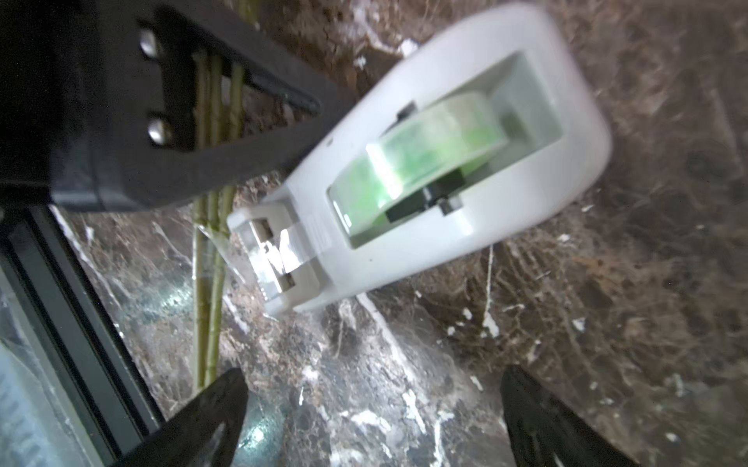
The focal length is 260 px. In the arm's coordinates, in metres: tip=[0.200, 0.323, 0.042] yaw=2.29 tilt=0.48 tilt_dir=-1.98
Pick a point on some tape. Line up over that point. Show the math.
Tape: pixel (445, 162)
Spot straight below the gripper: (388, 343)
Gap right in the image ~ 0.023 m
Gap up in the image ~ 0.066 m
Image right, in the arm's axes = (cos(yaw), sin(yaw)) = (cos(2.29), sin(2.29)) = (-0.659, 0.752)
Image up, in the arm's axes = (-sin(yaw), cos(yaw)) = (-0.752, -0.659)
Move = gap right * image right + gap up * image up = 0.023 * (-0.659, 0.752) + 0.066 * (-0.752, -0.659) = (-0.065, -0.026) m
Target = tip + move = (0.200, 0.323) + (-0.065, -0.026) = (0.135, 0.297) m
Length of the move = sqrt((-0.065)**2 + (-0.026)**2) = 0.070 m
Already lined up (within 0.02 m)? 0.070 >= 0.02, so no
